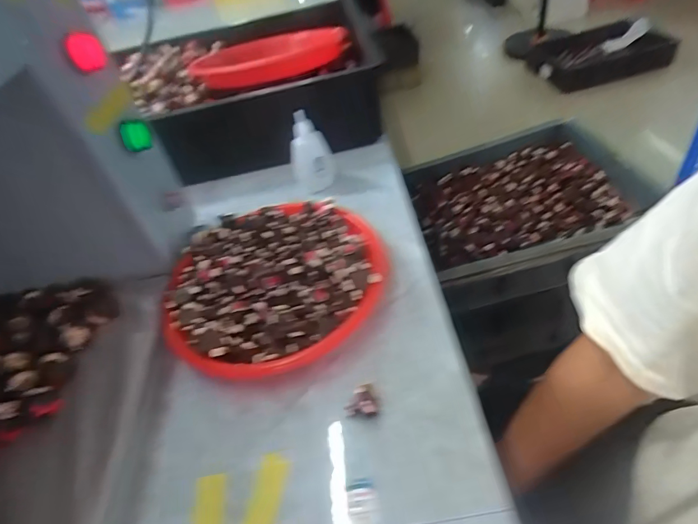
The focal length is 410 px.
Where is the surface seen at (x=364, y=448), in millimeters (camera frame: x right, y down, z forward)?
(10, 123, 273)

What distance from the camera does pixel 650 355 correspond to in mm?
298

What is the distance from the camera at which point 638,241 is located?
31.0cm

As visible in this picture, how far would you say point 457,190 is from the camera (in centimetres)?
108.0

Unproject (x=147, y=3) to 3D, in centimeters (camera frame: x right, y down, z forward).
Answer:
(-70.7, -91.1, 146.5)

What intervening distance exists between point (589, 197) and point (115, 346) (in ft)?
3.360

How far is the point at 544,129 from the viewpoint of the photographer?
43.12 inches

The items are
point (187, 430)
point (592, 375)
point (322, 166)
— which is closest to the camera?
point (187, 430)

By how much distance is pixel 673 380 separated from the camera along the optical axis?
294 mm

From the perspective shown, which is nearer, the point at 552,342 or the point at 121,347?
the point at 121,347

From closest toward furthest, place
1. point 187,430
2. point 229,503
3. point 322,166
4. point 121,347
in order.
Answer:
point 229,503 < point 187,430 < point 121,347 < point 322,166

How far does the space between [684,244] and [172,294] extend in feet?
1.241

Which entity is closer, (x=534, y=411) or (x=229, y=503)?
(x=229, y=503)

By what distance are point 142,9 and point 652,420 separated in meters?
1.829

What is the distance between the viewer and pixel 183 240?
43.8 cm

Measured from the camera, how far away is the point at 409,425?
28.0 cm

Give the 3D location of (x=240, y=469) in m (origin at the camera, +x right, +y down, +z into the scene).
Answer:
(-0.073, 0.140, 0.281)

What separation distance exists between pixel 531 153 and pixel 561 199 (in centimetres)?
17.6

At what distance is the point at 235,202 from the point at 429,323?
314 mm

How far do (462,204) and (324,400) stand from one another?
0.835 meters

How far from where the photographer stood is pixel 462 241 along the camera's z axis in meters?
0.908

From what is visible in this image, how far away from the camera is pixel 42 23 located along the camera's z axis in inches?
11.16

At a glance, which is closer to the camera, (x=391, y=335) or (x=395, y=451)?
(x=395, y=451)
